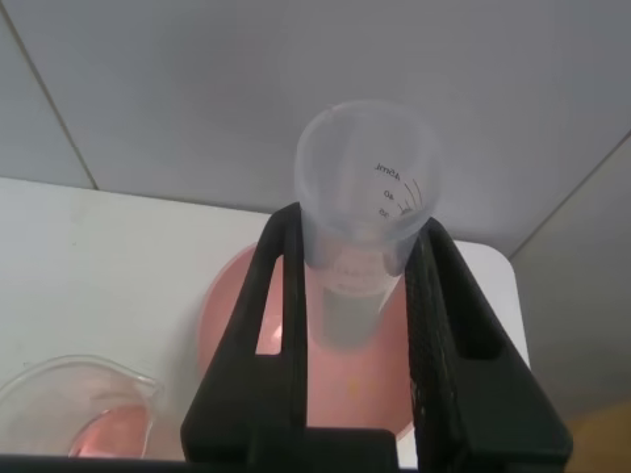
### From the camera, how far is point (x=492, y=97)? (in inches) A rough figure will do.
The depth is 11in.

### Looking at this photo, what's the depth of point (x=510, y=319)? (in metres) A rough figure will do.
The camera is 0.36m from point (x=510, y=319).

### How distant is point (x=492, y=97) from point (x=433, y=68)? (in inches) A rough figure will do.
Estimated: 2in.

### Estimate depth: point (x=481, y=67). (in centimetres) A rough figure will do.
Estimated at 25cm.

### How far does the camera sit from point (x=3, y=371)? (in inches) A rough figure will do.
12in from the camera.

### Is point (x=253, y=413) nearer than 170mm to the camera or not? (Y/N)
Y

